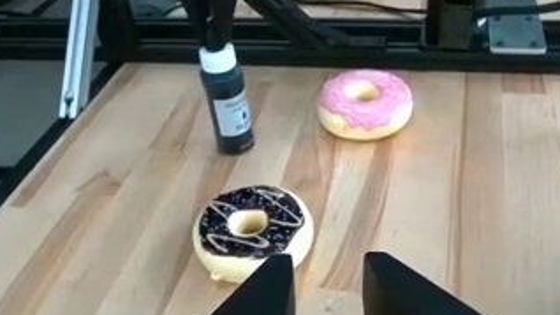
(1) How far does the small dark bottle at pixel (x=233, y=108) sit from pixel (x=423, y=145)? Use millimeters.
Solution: 162 mm
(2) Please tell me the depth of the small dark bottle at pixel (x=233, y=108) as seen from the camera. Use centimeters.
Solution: 47.4 cm
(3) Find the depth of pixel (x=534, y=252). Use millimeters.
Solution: 378 mm
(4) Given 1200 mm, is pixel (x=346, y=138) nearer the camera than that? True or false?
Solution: True
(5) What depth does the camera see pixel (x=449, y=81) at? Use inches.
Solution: 21.7 in
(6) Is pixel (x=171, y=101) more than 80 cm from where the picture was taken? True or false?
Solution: False
